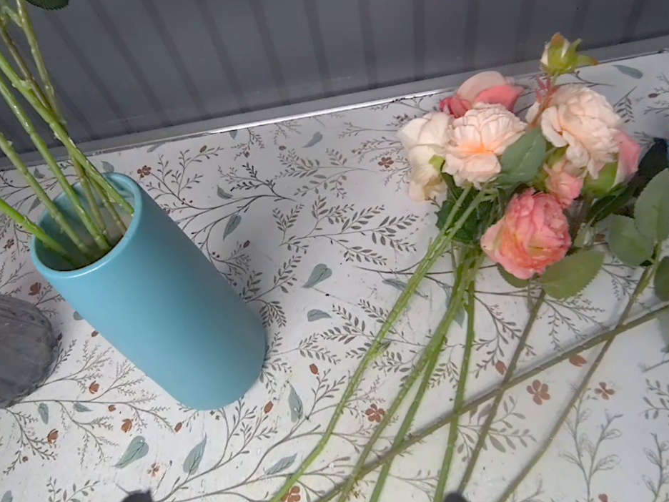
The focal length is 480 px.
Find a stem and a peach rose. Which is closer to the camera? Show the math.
Stem: at (445, 234), depth ≈ 42.5 cm
Peach rose: at (527, 240), depth ≈ 38.1 cm
Depths: 38.1 < 42.5
Closer: peach rose
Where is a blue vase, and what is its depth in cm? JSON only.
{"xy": [155, 297], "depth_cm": 29.3}
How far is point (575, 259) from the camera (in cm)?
39.9
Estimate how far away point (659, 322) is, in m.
0.379
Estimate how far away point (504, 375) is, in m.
0.388
